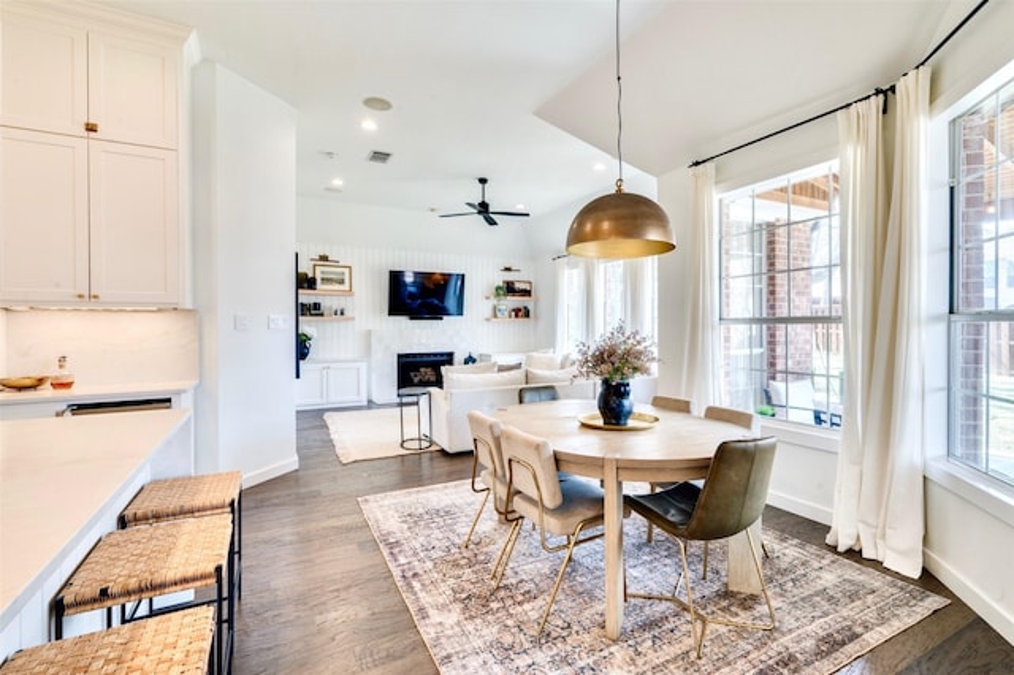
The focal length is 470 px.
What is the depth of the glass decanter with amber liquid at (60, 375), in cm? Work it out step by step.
Edges: (62, 355), (62, 390)
Actual size: about 21.8 cm
Size in the image = 390 - 355 = 35 px
Distance from the camera = focal length * actual size / size in the image = 470 * 21.8 / 35 = 292.7 cm
